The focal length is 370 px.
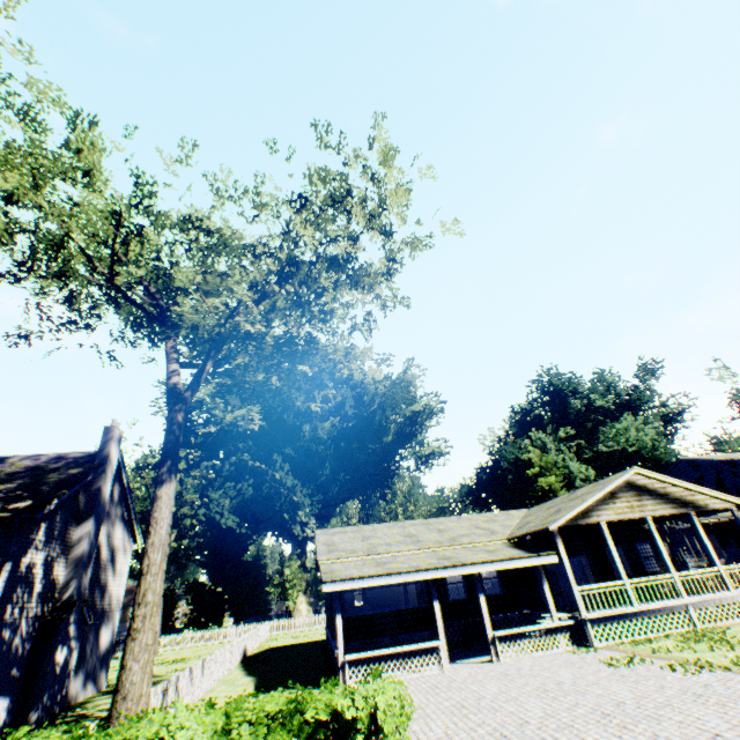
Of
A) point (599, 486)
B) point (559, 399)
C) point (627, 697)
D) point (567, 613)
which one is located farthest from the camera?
point (559, 399)

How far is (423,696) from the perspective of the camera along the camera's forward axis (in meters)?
11.3

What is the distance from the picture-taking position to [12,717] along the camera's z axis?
1349cm

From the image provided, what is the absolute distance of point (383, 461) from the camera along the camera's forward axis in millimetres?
53656

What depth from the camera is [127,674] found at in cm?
785

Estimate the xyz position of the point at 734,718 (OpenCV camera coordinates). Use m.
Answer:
(7.23, 6.91, 7.34)

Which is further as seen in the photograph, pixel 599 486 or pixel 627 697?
pixel 599 486

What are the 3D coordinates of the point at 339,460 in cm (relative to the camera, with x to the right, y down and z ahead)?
(-424, 1257, 5125)

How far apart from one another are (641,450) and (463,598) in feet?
131

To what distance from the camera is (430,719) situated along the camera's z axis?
9.34 metres

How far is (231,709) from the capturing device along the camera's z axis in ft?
16.7

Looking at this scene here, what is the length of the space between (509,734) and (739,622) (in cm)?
1539

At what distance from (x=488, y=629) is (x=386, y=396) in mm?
34160

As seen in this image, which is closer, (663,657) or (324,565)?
(663,657)

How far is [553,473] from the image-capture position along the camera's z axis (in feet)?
145

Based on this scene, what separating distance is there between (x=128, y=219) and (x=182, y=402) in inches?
266

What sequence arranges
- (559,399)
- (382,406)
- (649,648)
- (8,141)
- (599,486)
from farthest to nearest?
(559,399) → (382,406) → (599,486) → (649,648) → (8,141)

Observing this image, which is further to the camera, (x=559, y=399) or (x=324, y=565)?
(x=559, y=399)

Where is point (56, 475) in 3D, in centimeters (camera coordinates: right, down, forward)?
(-1497, 504, 1764)

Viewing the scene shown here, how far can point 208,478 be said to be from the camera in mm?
39406

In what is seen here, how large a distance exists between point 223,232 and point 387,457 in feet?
144

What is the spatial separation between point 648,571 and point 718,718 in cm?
1731

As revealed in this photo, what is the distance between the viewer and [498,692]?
10.8 metres
